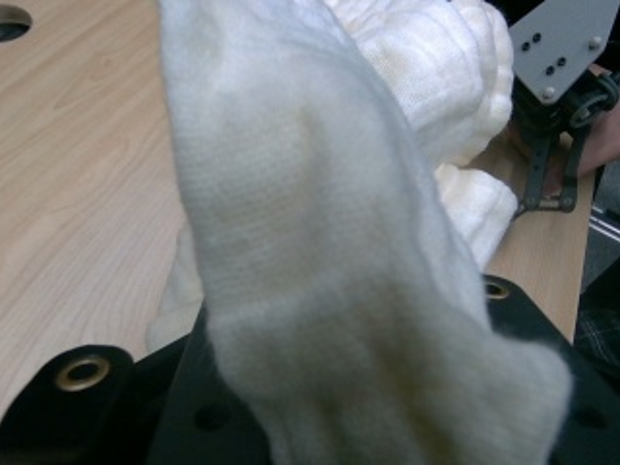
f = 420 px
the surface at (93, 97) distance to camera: 12.9in
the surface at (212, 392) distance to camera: 2.5in
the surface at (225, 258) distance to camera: 2.6in
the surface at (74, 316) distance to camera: 9.7in
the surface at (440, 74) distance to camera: 4.4in
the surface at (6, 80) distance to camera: 12.7in
